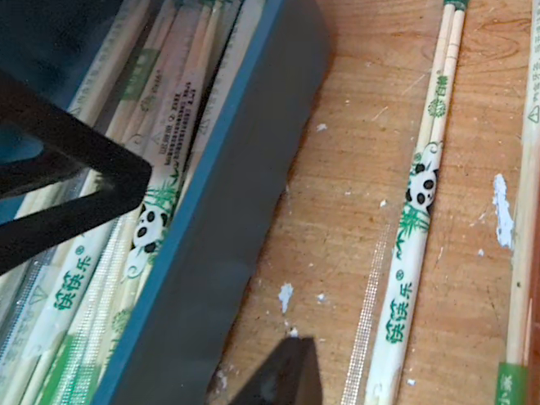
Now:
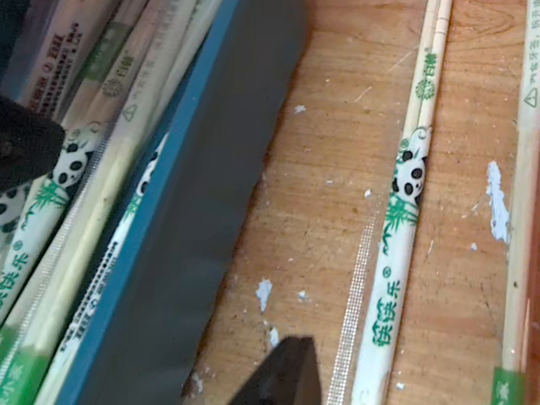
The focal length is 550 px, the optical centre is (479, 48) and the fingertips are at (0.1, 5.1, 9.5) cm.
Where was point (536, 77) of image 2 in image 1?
[539, 96]
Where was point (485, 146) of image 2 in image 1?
[492, 161]
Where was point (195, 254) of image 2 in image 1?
[225, 256]
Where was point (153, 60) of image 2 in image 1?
[190, 80]
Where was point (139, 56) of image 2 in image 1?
[175, 79]
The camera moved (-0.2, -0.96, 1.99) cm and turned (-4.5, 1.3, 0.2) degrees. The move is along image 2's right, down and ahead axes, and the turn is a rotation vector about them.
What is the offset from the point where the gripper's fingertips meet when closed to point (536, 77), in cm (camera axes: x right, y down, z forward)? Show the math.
Same point in image 1: (539, 96)
Lens distortion: small
Corrected for the turn = (539, 96) rotated by (4.5, -1.3, -0.2) degrees = (526, 52)
Shift in y = 52 − 77 = -25 px
Pixels from centre = 52 − 48 = 4 px
Depth = (focal length × move down − pixels from centre × move ahead) / shift = (550 × (-0.96) − 4 × 1.99) / (-25) = (-528 − 7.96) / (-25) = -535.96 / (-25) = 21.4 cm
Right of the camera = (x − centre x) × depth / focal length = (536 − 479) × 21.4 / 550 = 2.2 cm
Down from the camera = (y − centre y) × depth / focal length = (77 − 48) × 21.4 / 550 = 1.1 cm
Offset = (right, down, depth) − fingertips = (2.2, 1.1, 21.4) − (0.1, 5.1, 9.5) = (2.1, -4.0, 11.9) cm
Is that point where the fingertips would close? no
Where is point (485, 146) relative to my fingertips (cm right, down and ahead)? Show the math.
Same point in image 1: (492, 161)
Lens distortion: small, but non-square pixels can throw off triangulation
Depth by eye ≈ 21.1 cm
Right of the camera ≈ 0.3 cm
Down from the camera ≈ 3.5 cm
Offset = (right, down, depth) − fingertips = (0.3, 3.5, 21.1) − (0.1, 5.1, 9.5) = (0.2, -1.6, 11.6) cm
Is that point where the fingertips would close? no
